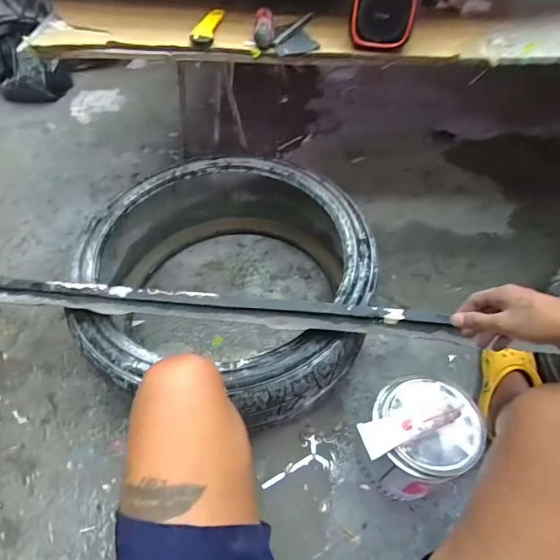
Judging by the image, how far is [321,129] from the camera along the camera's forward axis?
144.1 cm

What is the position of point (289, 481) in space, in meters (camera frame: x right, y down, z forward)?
(0.018, 0.388, 0.753)

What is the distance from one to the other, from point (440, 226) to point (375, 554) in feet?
2.769

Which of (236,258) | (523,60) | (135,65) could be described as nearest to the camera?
(523,60)

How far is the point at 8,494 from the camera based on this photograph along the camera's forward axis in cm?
75.6

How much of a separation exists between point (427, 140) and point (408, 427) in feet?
3.435

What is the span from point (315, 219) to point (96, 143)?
876 millimetres

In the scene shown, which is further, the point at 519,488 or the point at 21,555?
the point at 21,555

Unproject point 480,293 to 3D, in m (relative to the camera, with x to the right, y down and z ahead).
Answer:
(0.252, 0.017, 0.491)

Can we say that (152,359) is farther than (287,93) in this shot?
No

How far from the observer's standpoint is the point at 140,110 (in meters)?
1.494

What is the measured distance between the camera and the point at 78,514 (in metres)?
0.733

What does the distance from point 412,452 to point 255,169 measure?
0.684 metres

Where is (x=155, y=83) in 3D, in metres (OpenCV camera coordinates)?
(-0.507, -0.799, 1.593)

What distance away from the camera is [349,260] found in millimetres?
773

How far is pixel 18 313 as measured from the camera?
3.253 ft

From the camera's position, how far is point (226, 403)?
0.478 metres

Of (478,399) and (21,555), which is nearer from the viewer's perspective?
(21,555)

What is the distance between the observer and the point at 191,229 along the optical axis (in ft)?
3.560

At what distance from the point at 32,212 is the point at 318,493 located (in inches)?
44.01

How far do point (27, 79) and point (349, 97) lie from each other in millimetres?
1220

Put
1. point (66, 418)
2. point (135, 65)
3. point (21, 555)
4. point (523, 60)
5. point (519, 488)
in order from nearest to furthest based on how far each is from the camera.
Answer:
point (519, 488)
point (523, 60)
point (21, 555)
point (66, 418)
point (135, 65)

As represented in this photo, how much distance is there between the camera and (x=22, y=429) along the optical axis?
0.819 metres
